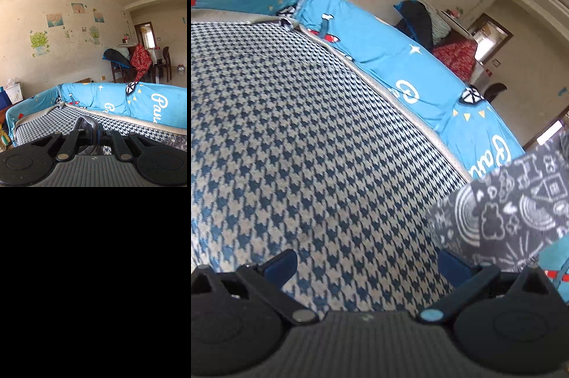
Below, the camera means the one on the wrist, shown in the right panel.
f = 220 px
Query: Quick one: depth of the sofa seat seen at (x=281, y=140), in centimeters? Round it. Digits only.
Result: 27
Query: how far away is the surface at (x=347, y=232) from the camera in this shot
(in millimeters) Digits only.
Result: 253
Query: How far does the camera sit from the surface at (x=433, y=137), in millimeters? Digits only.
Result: 531
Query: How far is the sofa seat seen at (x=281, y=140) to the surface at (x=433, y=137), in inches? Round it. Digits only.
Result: 15
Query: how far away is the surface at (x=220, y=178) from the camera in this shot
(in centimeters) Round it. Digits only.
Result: 19
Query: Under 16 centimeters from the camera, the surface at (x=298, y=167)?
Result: no
